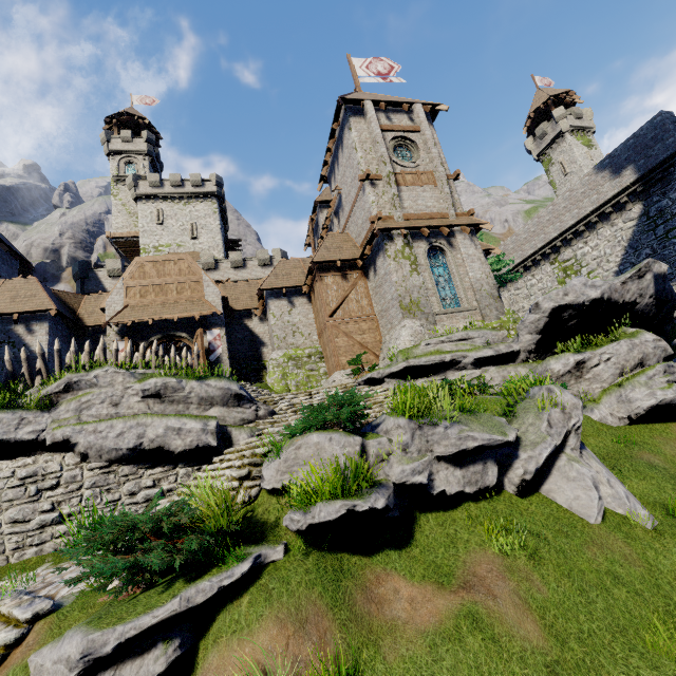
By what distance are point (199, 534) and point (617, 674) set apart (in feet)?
20.4

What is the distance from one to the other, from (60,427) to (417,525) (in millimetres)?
10673

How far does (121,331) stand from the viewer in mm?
19438

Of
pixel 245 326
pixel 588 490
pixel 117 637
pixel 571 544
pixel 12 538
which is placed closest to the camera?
pixel 117 637

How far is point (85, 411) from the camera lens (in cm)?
1088

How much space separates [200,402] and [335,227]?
17310 millimetres

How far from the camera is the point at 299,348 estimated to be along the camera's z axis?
21.5 metres

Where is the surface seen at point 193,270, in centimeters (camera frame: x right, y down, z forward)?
(-918, -427, 2153)

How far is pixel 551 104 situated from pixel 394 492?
6446 cm

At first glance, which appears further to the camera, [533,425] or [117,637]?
[533,425]

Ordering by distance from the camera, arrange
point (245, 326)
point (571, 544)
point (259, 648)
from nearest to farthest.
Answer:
point (259, 648) < point (571, 544) < point (245, 326)

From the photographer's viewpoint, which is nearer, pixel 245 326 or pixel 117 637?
pixel 117 637

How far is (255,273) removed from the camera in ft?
125

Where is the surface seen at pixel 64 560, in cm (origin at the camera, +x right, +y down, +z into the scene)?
(-718, 585, 889)

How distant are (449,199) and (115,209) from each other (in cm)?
4523

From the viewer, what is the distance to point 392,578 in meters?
5.86

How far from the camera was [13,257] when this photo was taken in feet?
87.4

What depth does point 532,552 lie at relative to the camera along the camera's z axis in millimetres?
6145

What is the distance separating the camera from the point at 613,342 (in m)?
12.2

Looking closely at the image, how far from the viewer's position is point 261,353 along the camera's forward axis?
23.7 meters

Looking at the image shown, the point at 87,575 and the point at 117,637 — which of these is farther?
the point at 87,575

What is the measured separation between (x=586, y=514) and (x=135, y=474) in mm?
12019

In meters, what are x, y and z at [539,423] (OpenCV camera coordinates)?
(4.59, 1.94, 7.71)
